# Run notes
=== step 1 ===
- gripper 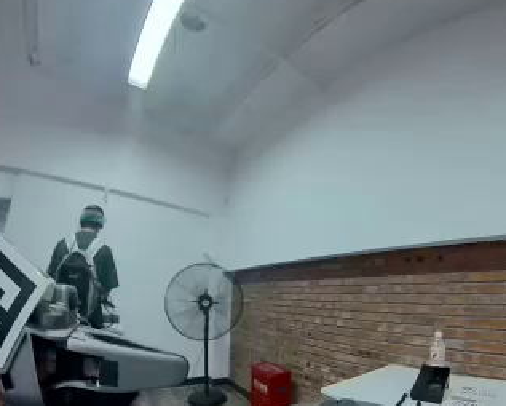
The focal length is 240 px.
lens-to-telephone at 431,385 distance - 0.51 m
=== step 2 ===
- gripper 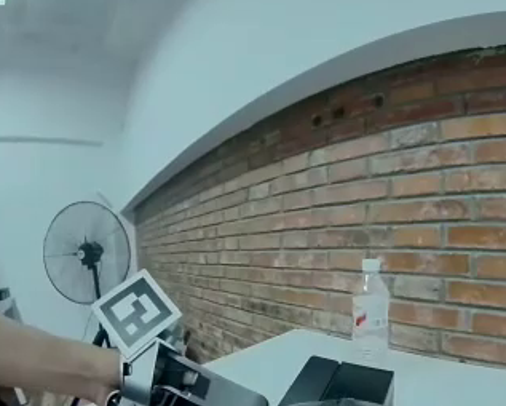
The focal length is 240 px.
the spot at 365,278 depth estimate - 0.37 m
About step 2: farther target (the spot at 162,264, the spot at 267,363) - the spot at 162,264
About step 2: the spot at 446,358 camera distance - 0.32 m
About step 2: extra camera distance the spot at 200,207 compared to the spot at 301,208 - 0.56 m
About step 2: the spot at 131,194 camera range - 2.02 m
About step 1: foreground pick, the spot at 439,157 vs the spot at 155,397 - the spot at 439,157
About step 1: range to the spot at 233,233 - 3.01 m
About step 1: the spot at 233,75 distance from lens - 2.60 m
